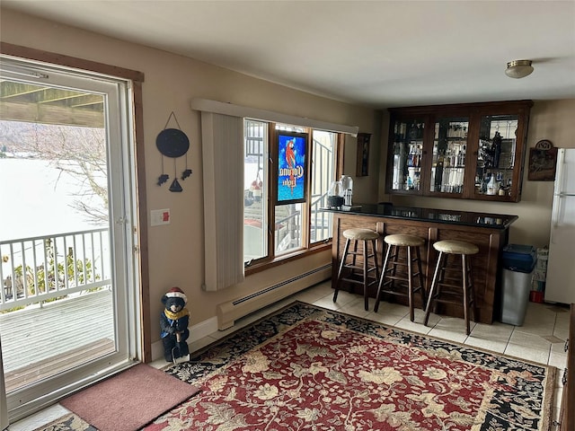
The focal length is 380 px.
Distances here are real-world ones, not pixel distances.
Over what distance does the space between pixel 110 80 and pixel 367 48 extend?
1.73 meters

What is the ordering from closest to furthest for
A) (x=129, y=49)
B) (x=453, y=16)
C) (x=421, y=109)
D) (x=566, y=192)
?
(x=453, y=16) < (x=129, y=49) < (x=566, y=192) < (x=421, y=109)

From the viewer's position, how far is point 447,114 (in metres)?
4.97

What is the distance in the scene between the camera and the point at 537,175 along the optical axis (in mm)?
4629

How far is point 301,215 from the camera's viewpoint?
455 centimetres

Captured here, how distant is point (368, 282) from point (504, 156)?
2.34 meters

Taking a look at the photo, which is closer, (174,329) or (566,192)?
(174,329)

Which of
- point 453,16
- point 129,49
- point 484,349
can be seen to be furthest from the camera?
point 484,349

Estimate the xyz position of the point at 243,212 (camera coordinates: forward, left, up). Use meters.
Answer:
(3.38, 0.39, 0.03)

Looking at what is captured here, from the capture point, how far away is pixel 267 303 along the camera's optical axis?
388 centimetres

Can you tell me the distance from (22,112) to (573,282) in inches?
202

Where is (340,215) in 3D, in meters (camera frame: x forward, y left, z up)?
(4.43, -0.61, -0.01)

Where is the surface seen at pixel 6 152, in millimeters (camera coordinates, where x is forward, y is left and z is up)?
(2193, 1608, 363)

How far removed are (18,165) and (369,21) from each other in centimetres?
219

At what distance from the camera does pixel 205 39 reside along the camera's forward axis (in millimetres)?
2447

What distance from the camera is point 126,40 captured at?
250 cm

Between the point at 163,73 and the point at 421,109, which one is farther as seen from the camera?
the point at 421,109

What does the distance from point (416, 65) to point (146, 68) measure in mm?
2055

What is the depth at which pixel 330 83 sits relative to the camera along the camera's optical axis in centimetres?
381

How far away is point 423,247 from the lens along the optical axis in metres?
3.94

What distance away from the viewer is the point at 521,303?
355cm

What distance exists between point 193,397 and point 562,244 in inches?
158

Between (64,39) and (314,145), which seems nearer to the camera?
(64,39)
